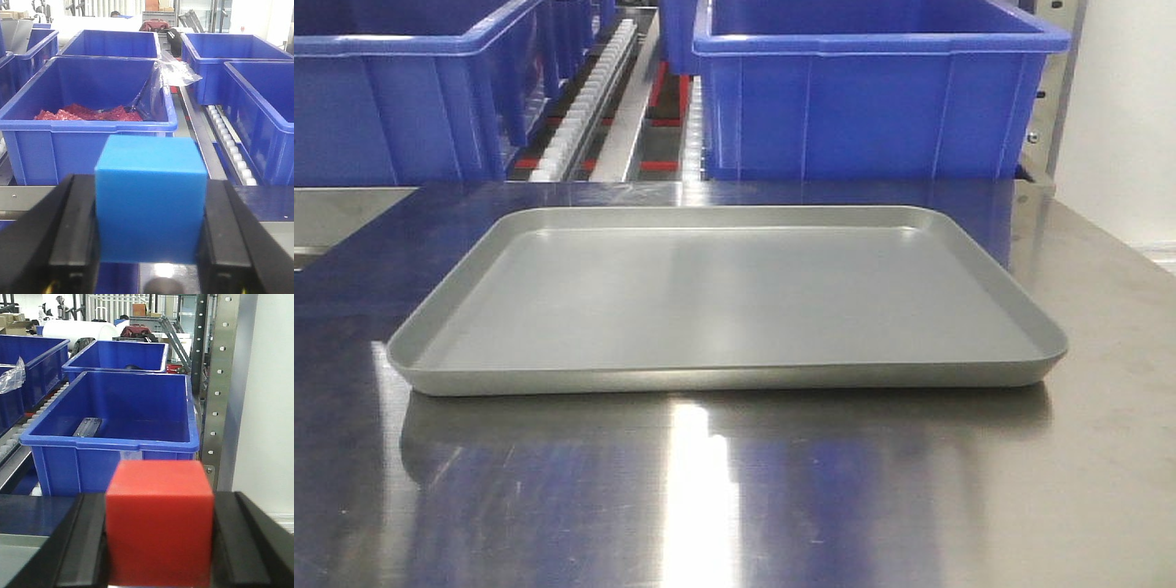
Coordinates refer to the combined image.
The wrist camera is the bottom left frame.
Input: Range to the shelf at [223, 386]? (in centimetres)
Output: 67.1cm
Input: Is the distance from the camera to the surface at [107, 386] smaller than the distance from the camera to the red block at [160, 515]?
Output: nope
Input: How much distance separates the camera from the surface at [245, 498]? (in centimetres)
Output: 10.1cm
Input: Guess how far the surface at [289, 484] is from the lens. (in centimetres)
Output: 82.8cm
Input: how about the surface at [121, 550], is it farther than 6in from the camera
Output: nope
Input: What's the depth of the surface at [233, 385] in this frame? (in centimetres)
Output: 81.5cm
